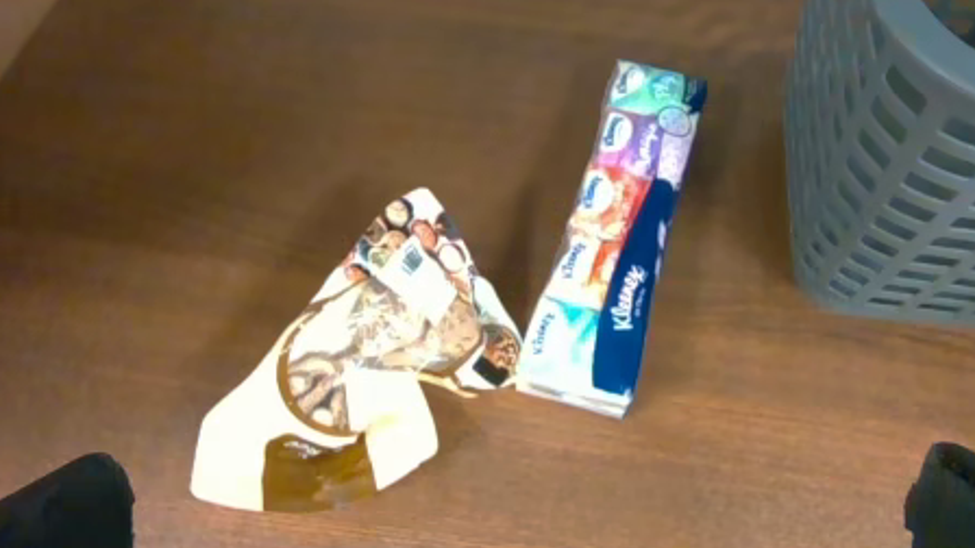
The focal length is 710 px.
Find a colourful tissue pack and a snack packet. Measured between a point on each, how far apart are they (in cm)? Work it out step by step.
Colourful tissue pack: pixel (586, 331), depth ≈ 44.0 cm
Snack packet: pixel (316, 436), depth ≈ 42.3 cm
Gap across the image ≈ 17.4 cm
Depth gap = 44.0 − 42.3 = 1.7 cm
Total distance = √(gap across the image² + depth gap²) = √(17.4² + 1.7²) = 17.5 cm
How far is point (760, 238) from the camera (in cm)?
53.9
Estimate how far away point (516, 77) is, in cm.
61.5
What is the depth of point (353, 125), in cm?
59.1
